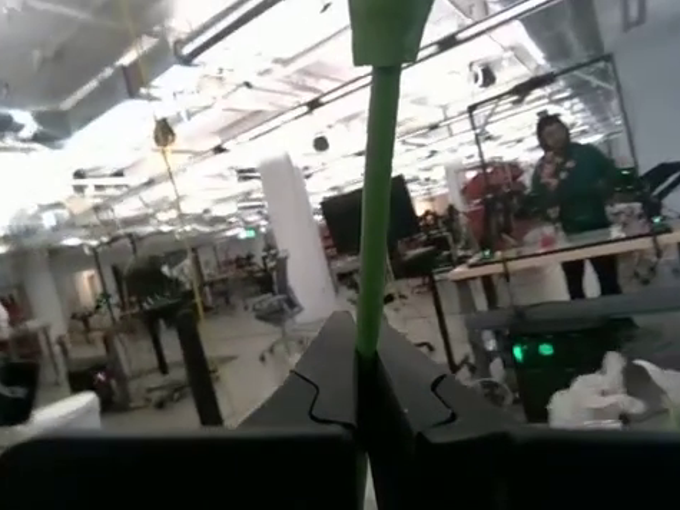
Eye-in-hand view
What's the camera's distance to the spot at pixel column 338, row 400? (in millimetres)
66 mm
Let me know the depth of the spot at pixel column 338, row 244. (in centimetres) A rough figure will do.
328 cm
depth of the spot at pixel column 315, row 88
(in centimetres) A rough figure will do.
475 cm
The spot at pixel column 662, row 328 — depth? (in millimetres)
2455 mm
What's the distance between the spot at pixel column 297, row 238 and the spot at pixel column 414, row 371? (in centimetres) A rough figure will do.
519 cm
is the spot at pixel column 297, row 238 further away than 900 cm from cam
No
